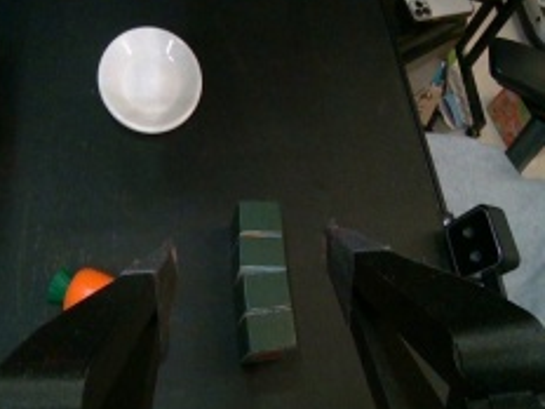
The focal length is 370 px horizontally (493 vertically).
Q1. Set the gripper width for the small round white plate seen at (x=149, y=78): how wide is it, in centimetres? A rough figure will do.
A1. 9

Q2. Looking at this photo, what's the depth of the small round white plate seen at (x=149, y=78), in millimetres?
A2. 361

